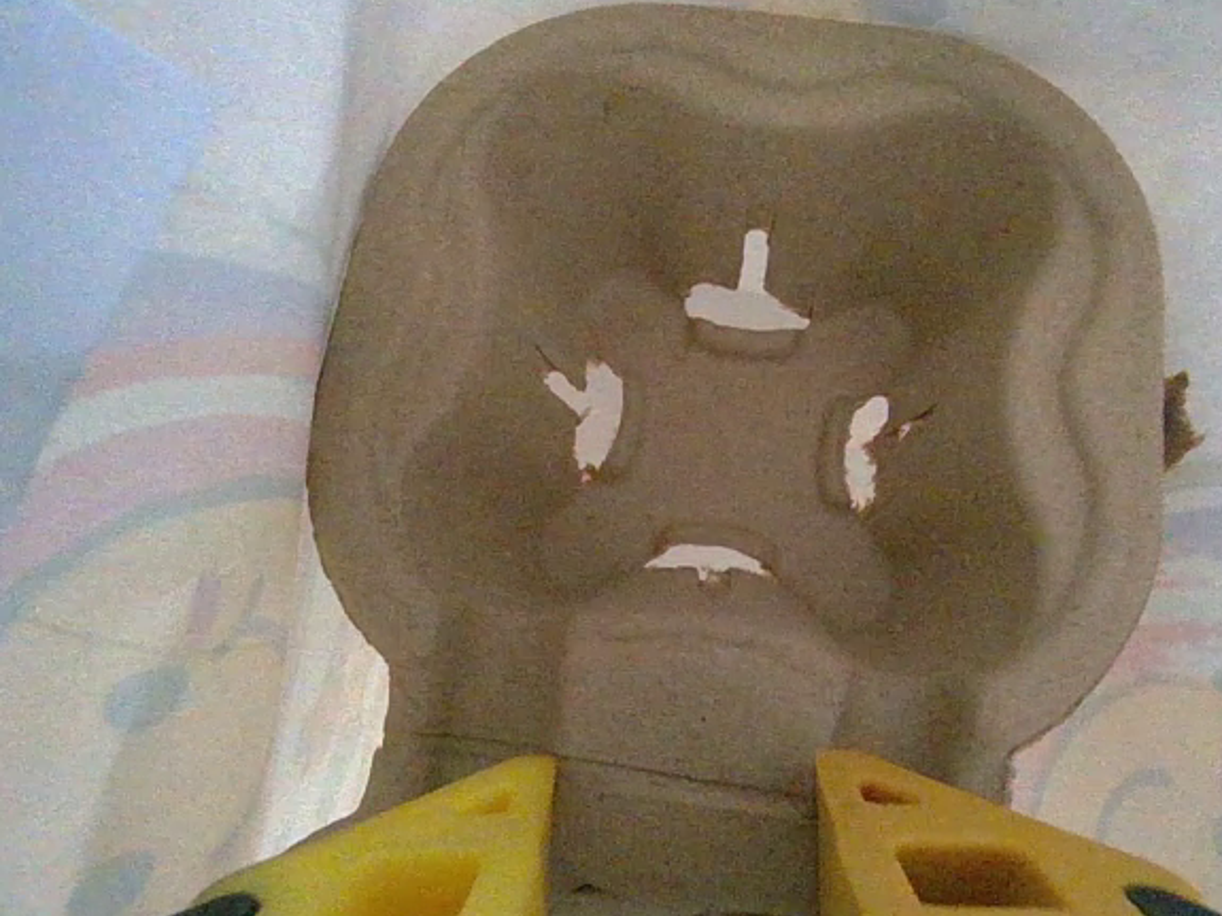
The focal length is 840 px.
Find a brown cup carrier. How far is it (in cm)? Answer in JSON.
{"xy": [914, 464], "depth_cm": 12.8}
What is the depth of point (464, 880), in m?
0.070
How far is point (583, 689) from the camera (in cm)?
9.1
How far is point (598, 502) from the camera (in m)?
0.140
